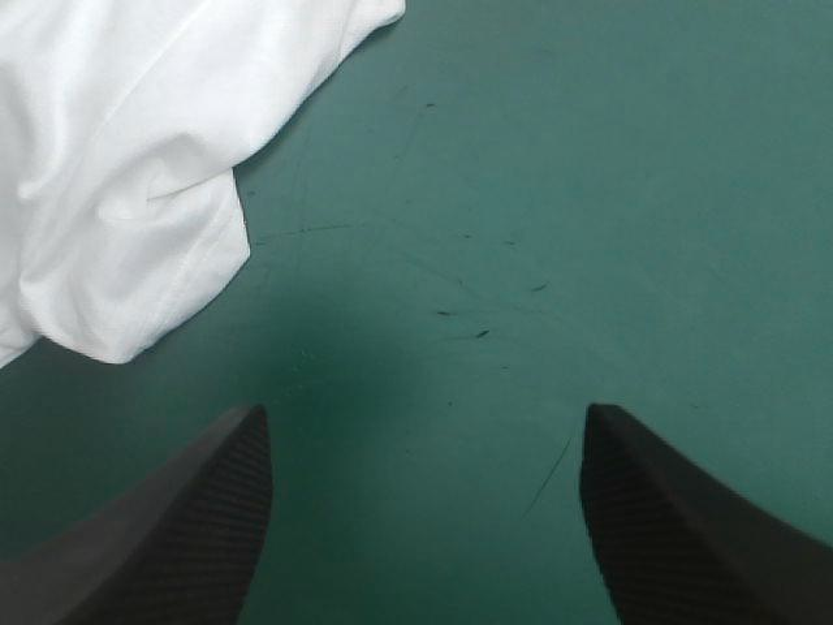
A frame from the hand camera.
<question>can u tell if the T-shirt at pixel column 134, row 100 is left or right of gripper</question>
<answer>left</answer>
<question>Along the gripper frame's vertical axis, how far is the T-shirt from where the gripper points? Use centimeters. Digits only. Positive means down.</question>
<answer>-5.0</answer>
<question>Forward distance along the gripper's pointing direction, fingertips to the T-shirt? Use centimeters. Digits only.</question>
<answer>15.4</answer>
